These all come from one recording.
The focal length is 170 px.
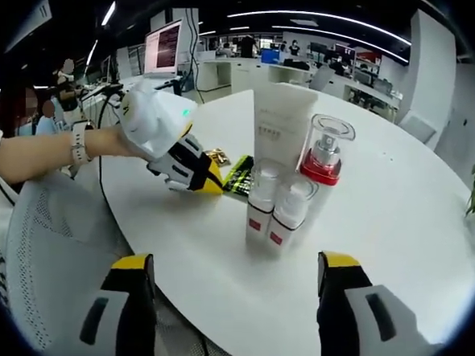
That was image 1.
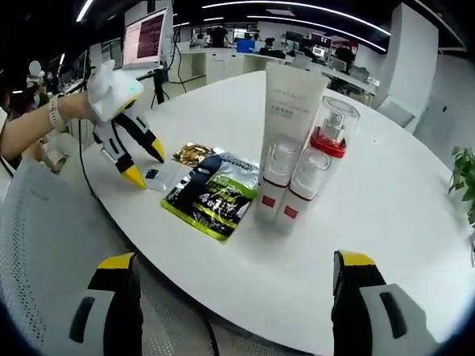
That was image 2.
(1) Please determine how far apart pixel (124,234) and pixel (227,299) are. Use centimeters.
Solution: Roughly 17.5 centimetres in a straight line.
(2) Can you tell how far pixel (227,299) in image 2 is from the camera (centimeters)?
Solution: Its depth is about 15.4 centimetres.
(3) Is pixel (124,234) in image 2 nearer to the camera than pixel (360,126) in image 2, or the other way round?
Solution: Pixel (124,234) in image 2 is closest.
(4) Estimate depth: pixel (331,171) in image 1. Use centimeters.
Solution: I'd estimate 13.0 centimetres.
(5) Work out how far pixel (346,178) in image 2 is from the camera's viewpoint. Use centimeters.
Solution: I'd say 29.8 centimetres.
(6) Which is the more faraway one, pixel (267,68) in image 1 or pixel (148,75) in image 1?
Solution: Pixel (267,68) in image 1.
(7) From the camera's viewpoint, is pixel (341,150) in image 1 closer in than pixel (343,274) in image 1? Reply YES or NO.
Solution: NO.
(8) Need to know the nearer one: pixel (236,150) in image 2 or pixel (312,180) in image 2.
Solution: Closer: pixel (312,180) in image 2
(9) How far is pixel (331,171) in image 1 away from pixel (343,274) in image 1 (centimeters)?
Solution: Roughly 8.7 centimetres.
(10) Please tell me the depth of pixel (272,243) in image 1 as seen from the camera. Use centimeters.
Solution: Close to 17.8 centimetres.
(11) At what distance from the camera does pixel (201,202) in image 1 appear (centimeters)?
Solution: 27.2 centimetres from the camera.
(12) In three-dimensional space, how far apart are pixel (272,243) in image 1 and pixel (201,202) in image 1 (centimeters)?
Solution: Straight line: 14.1 centimetres.
